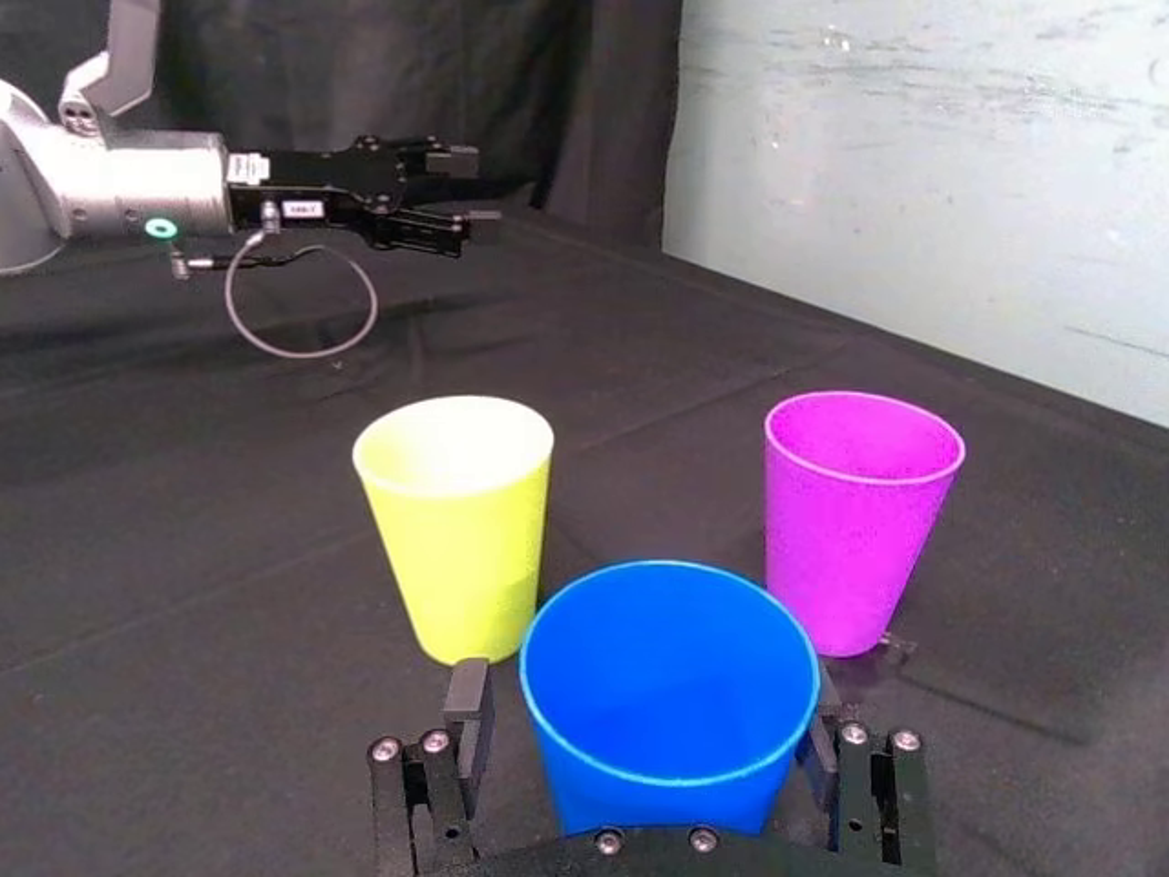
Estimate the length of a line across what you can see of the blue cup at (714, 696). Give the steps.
Real span ≈ 6.8 cm
Endpoints: (527, 698), (817, 695)
Span in the image = √((817 - 527)² + (698 - 695)²) = 290 px
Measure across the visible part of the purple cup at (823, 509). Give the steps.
Real span ≈ 5.3 cm
Endpoints: (766, 483), (919, 553)
Span in the image = √((919 - 766)² + (553 - 483)²) = 168 px
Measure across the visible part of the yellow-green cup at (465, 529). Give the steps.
Real span ≈ 5.2 cm
Endpoints: (379, 529), (543, 529)
Span in the image = 543 - 379 = 164 px
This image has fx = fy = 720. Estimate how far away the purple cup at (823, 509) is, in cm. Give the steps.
Depth = focal length · real span / span in the image = 720 · 5.3 / 168 = 22.7 cm
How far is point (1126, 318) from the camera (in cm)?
62.6
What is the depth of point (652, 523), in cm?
33.3
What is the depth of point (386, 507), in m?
0.215
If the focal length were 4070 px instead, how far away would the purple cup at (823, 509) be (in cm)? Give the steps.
Depth = focal length · real span / span in the image = 4070 · 5.3 / 168 = 128.4 cm
